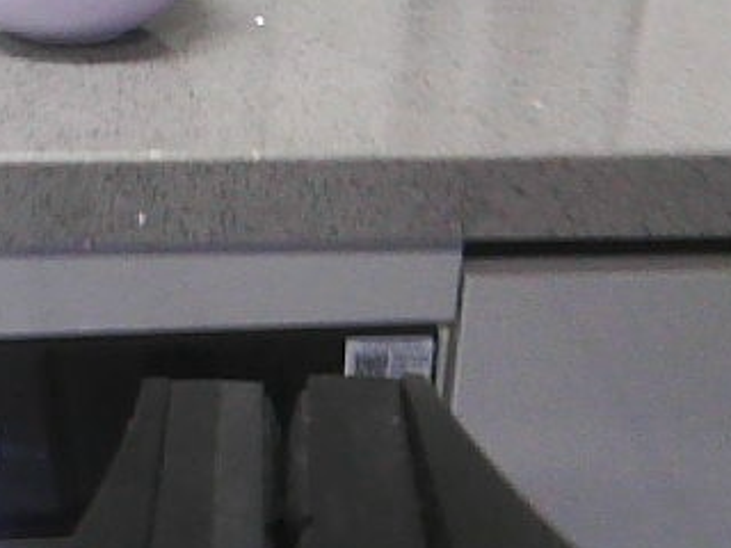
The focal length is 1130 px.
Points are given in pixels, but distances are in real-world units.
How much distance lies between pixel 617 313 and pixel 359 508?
428 mm

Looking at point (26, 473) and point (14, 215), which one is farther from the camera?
point (26, 473)

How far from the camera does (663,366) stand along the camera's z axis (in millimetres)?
528

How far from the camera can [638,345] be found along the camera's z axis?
0.520 meters

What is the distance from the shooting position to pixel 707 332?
52.2 cm

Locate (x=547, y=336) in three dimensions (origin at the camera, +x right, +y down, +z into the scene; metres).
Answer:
(0.079, 0.027, 0.510)

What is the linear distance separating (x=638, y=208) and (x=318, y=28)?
0.637ft

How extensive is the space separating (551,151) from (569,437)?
151 millimetres

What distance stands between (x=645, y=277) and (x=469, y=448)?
415 millimetres

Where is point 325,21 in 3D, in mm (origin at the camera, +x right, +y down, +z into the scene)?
(-20, -132, 583)

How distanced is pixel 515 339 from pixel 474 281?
0.117 ft

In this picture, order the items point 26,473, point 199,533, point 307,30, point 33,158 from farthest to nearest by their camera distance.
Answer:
1. point 307,30
2. point 26,473
3. point 33,158
4. point 199,533

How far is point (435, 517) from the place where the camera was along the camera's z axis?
93 millimetres

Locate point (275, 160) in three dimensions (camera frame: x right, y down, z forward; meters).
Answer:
(-0.035, -0.044, 0.435)

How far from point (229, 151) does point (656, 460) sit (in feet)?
0.855

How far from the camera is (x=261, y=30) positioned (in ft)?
1.845

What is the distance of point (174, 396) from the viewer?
11.1cm

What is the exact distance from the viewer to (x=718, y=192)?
47.4 cm

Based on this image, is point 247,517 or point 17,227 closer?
point 247,517

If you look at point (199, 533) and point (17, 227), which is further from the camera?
point (17, 227)

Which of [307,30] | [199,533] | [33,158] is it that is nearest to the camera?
[199,533]

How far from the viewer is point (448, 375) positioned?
20.30 inches

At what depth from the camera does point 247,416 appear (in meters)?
0.108
